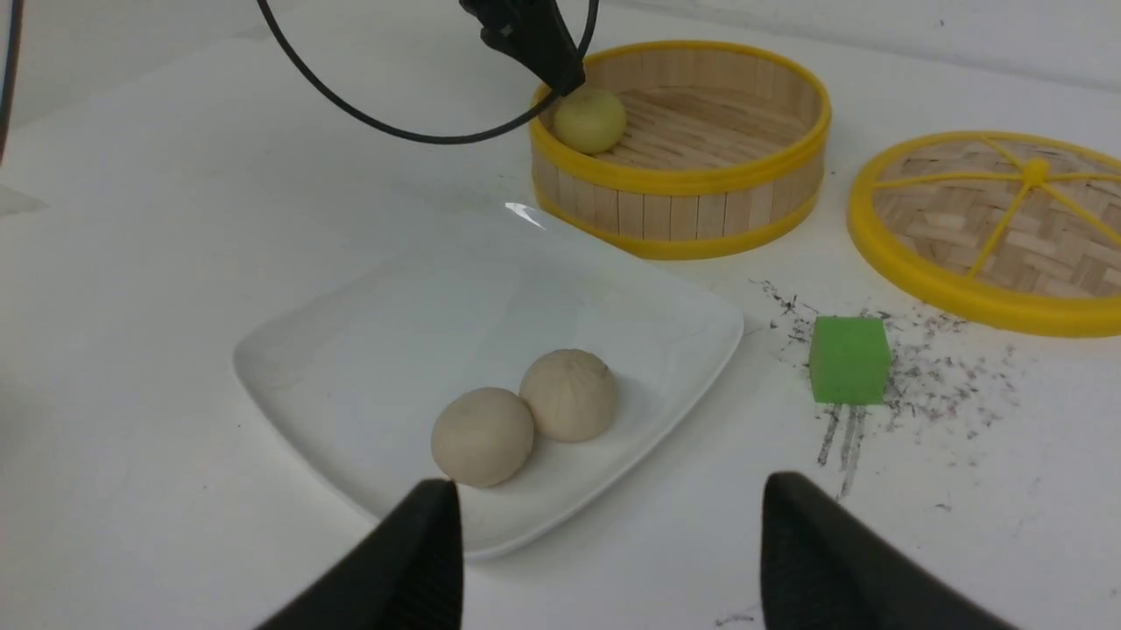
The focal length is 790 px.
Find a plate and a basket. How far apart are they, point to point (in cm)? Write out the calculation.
Plate: at (515, 290), depth ≈ 52.8 cm
Basket: at (702, 186), depth ≈ 51.3 cm
Difference in the image plane ≈ 13.9 cm
Depth difference = 52.8 − 51.3 = 1.5 cm
Distance = √(difference in the image plane² + depth difference²) = √(13.9² + 1.5²) = 14.0 cm
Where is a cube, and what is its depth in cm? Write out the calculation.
Location: (850, 353)
Edge pixels: (848, 403), (851, 317)
Size in pixels = √((851 − 848)² + (403 − 317)²) = 86 px
True size ≈ 4.7 cm
Distance = focal length × true size ÷ size in pixels = 790 × 4.7 ÷ 86 = 43.2 cm
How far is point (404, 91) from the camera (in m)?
0.785
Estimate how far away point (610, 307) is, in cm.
50.6
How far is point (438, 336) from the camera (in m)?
0.497
